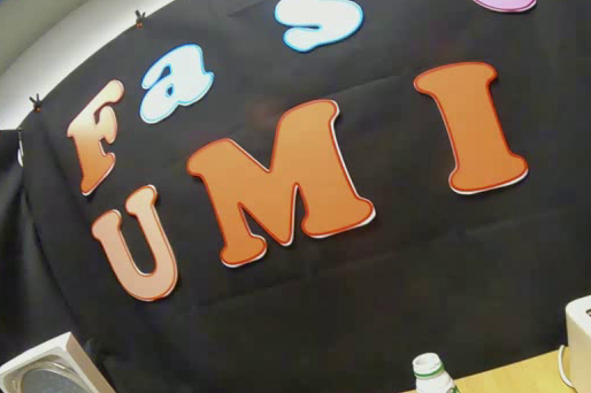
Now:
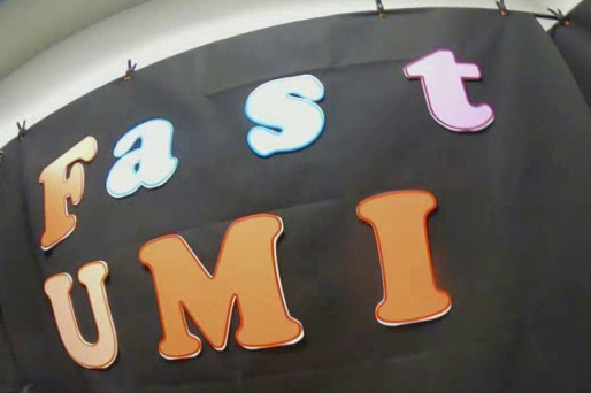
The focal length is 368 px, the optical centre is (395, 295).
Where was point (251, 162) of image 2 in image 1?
[292, 59]
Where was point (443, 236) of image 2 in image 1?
[508, 104]
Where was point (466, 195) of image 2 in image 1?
[523, 68]
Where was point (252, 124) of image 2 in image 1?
[286, 27]
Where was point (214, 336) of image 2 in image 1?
[279, 231]
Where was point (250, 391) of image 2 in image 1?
[323, 285]
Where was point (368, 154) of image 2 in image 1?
[415, 36]
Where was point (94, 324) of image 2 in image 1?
[150, 251]
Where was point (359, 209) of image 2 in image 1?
[416, 83]
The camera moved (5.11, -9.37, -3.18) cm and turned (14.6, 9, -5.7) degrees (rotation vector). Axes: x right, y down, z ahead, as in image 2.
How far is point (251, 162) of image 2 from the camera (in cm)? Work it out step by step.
In image 1: (292, 59)
Lens distortion: too large to triangulate
Estimated depth ~ 75.8 cm
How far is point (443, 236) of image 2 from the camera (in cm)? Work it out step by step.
In image 1: (508, 104)
Lens distortion: too large to triangulate
Estimated depth ~ 78.9 cm
